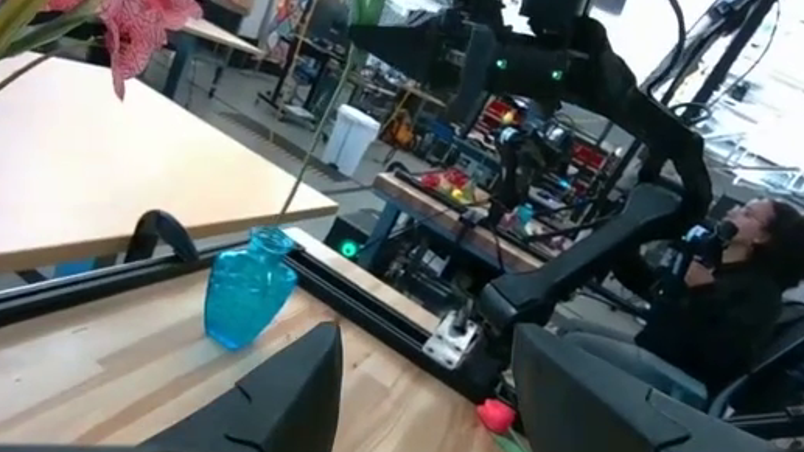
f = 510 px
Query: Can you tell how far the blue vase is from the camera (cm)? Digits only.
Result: 50.1
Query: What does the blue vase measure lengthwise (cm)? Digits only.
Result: 13.3
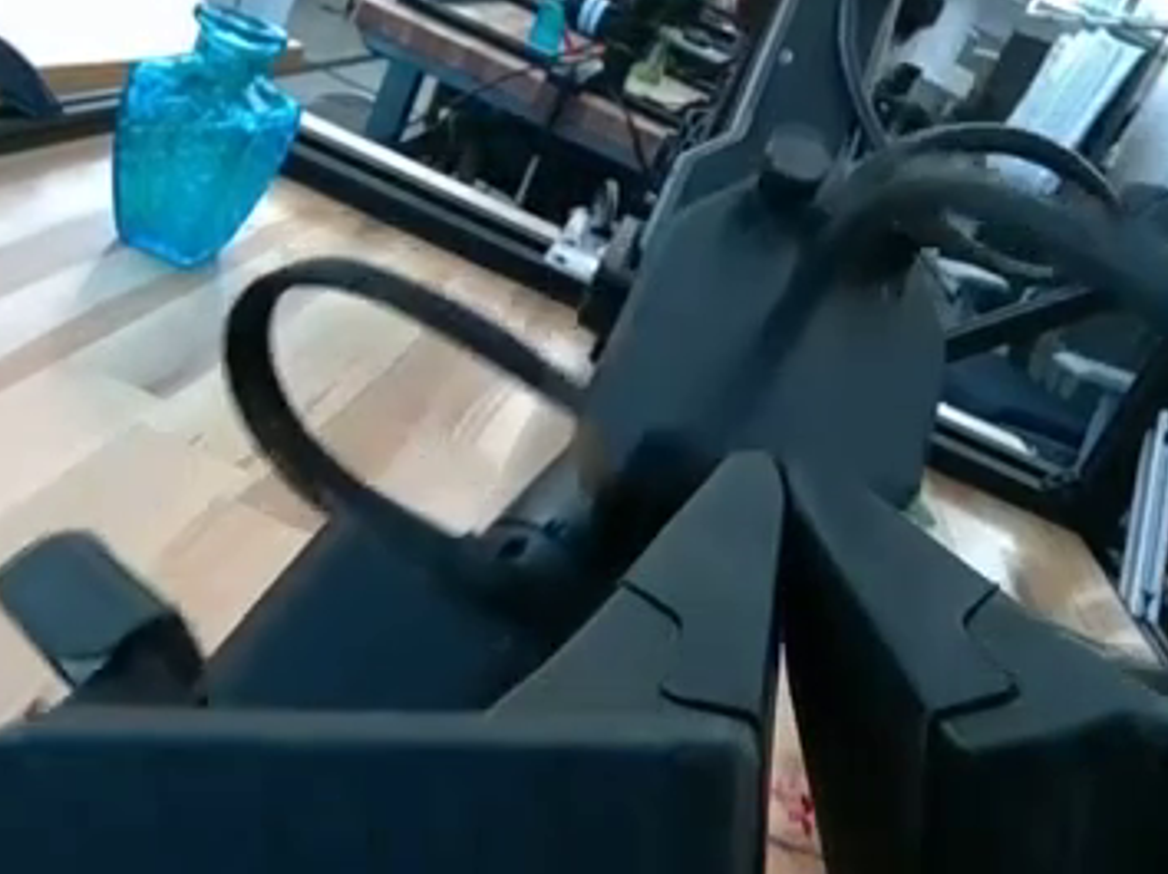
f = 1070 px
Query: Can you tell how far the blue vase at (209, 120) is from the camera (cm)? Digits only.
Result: 52.5
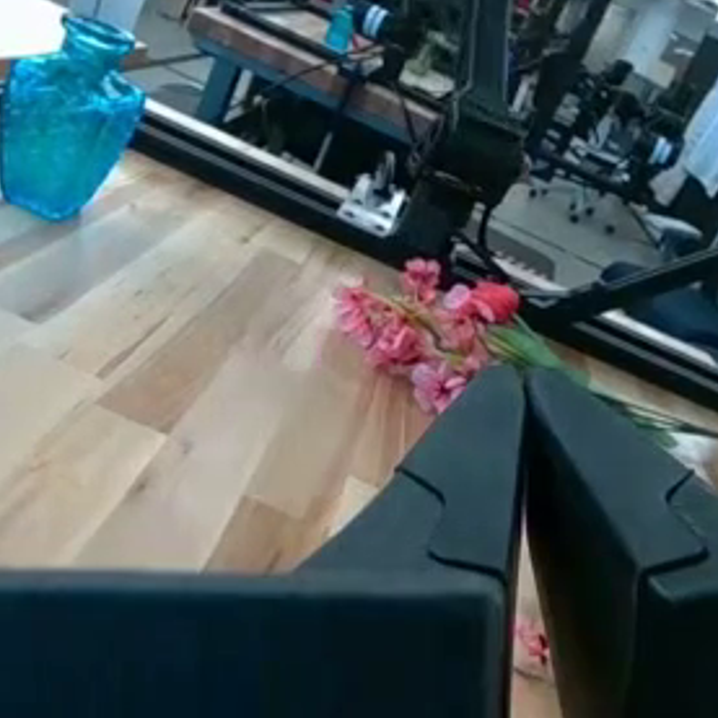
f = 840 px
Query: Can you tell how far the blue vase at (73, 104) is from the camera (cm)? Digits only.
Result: 52.5
